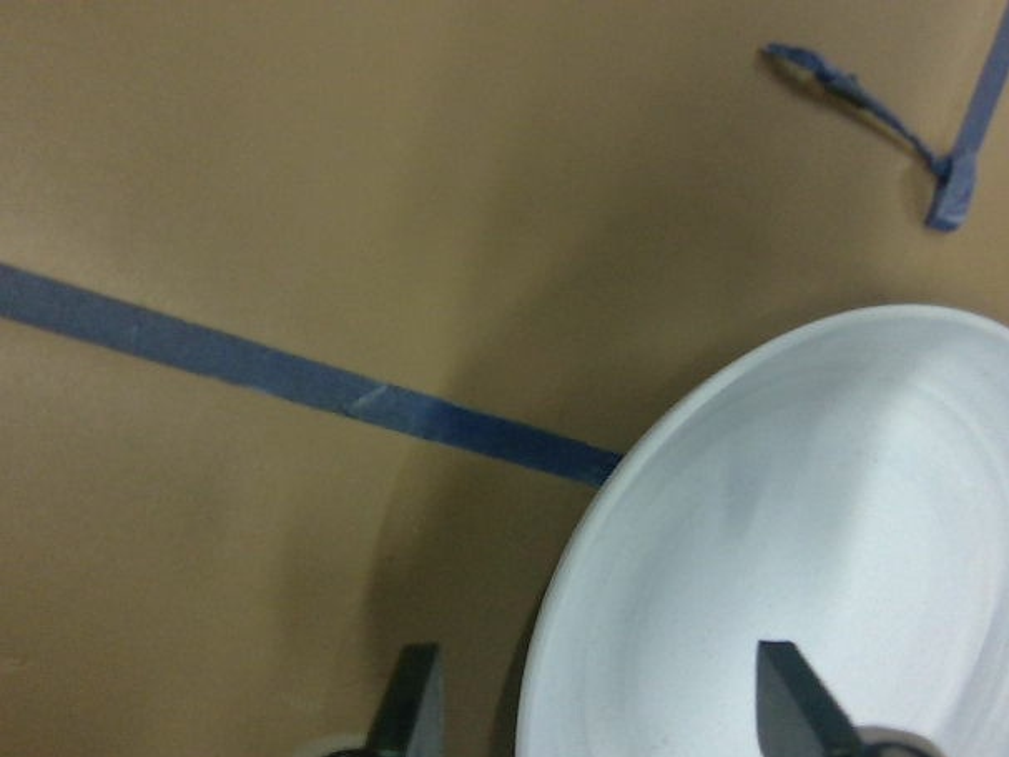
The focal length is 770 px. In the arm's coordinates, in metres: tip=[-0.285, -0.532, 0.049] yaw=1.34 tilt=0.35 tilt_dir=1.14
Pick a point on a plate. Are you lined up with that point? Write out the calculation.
Plate: at (848, 498)
Spot straight below the gripper: (516, 583)
Offset right in the picture ≈ 0.105 m
Offset up in the picture ≈ 0.014 m
Picture right, in the arm's axes = (cos(yaw), sin(yaw)) = (cos(1.34), sin(1.34)) = (0.229, 0.973)
Picture up, in the arm's axes = (-sin(yaw), cos(yaw)) = (-0.973, 0.229)
Move = offset right × picture right + offset up × picture up = 0.105 × (0.229, 0.973) + 0.014 × (-0.973, 0.229) = (0.010, 0.105) m
New position = tip + move = (-0.285, -0.532) + (0.010, 0.105) = (-0.275, -0.427) m
Distance to move = √(0.010² + 0.105²) = 0.105 m
Lined up (within 0.02 m)? 0.105 ≥ 0.02, so no
